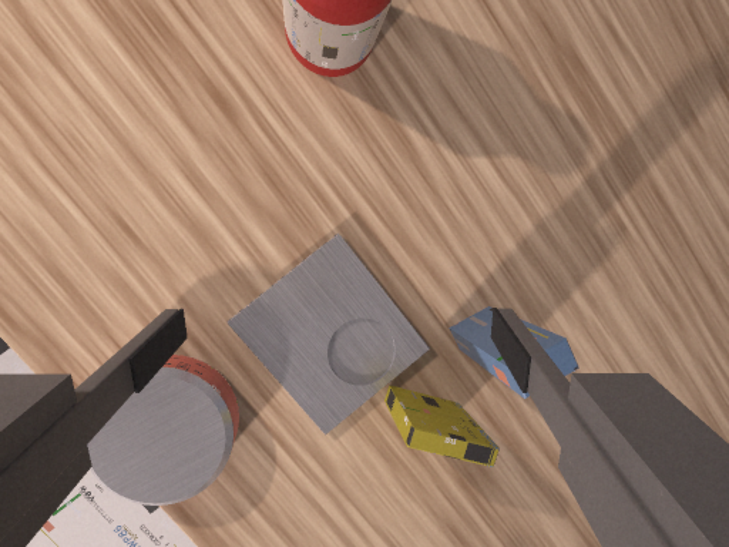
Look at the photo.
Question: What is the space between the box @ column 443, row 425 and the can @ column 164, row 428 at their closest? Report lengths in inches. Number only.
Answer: 3.9

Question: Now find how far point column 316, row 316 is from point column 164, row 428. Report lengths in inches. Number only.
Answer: 4.3

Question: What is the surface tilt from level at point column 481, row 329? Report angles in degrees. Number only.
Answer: 90

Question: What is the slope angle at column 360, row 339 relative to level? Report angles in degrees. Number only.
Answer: 0

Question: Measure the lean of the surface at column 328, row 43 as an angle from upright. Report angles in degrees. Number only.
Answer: 0

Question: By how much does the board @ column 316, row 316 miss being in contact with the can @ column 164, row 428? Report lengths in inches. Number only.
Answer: 1.0

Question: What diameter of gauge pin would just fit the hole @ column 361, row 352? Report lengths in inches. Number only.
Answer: 1.8

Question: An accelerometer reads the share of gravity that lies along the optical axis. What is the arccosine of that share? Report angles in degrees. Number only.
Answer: 10

